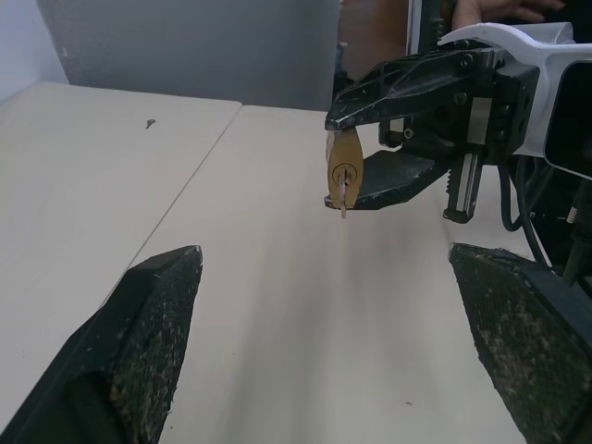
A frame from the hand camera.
> I want to know how far the brass padlock at column 345, row 173 is from the camera. In inches, please. No need to be exact. Return JSON.
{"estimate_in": 5}
> From the camera, how far is the point at column 254, row 261? In inches, please. No need to be exact. Return JSON.
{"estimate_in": 13}
> Give me the depth of the point at column 467, row 156. In inches, please. No need to be exact. Return JSON.
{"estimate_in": 6}
> How far back from the point at column 563, row 116 is the point at column 310, row 277 along the optical axis? In inches, please. No need to be exact. Return JSON.
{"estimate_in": 7}
> Say the depth of the point at column 172, row 259. In inches, please. No need to be exact. Return JSON.
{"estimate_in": 3}
